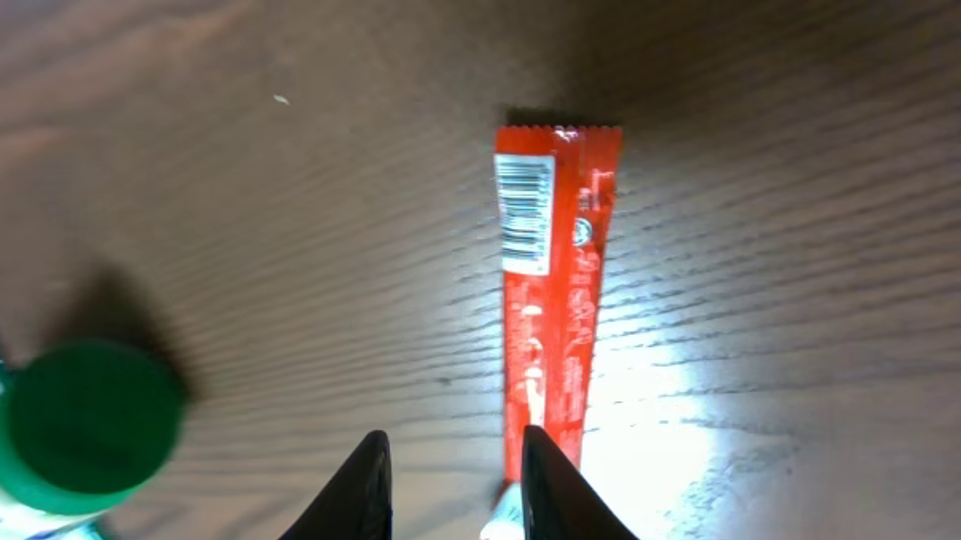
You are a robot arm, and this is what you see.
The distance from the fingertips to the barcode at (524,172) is 8.3 centimetres.
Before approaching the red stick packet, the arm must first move 2.9 centimetres to the right and 4.3 centimetres up.
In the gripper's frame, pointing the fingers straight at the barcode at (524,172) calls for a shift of 2.1 centimetres to the right and 4.0 centimetres up.
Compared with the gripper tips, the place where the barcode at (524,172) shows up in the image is higher.
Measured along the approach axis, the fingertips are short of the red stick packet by 6.8 centimetres.
